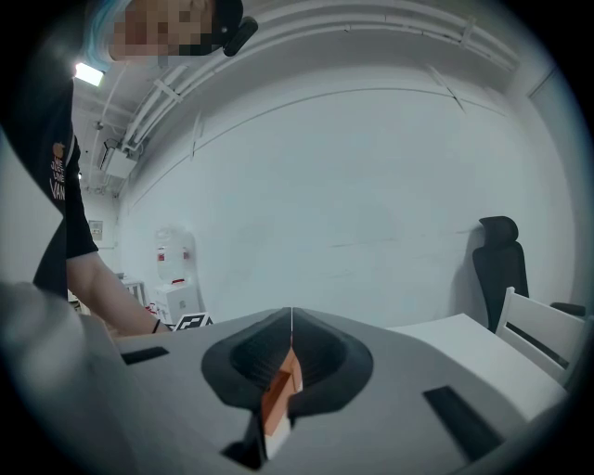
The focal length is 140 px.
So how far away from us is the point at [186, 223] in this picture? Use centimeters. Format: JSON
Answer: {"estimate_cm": 106.9}
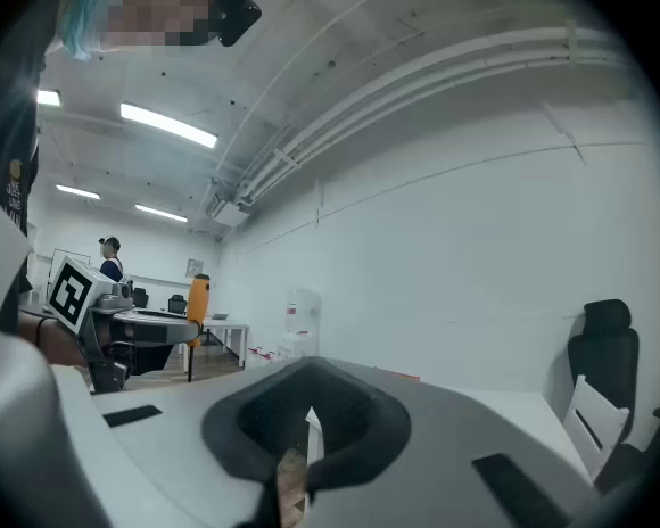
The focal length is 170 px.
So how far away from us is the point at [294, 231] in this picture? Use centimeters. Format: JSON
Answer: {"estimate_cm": 220.3}
